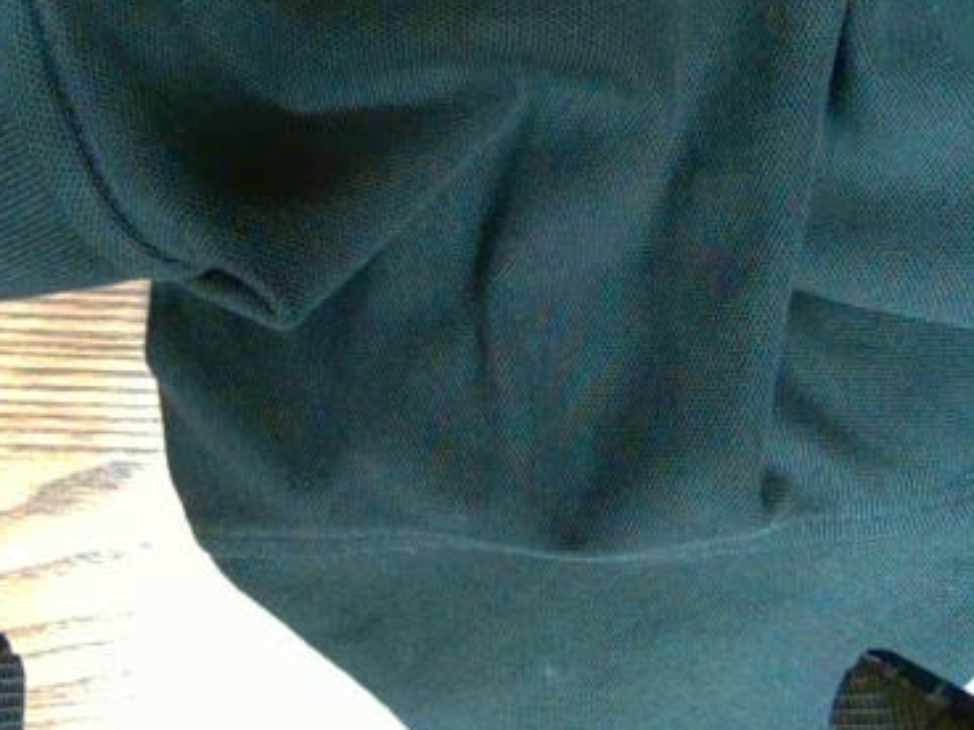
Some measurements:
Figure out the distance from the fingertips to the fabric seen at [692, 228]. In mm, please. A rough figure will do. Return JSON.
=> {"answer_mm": 88}
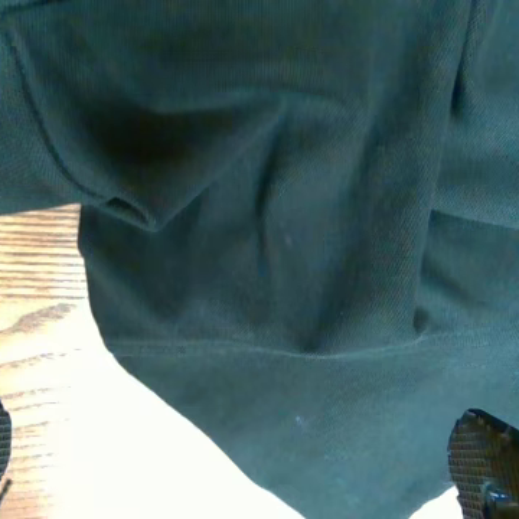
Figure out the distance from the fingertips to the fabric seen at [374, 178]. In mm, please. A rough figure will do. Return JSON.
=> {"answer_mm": 89}
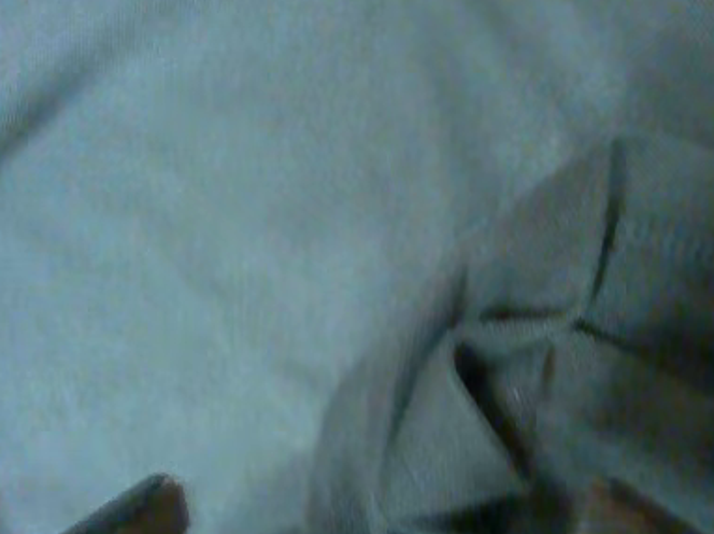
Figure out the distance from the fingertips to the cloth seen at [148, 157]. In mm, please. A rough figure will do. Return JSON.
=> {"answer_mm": 119}
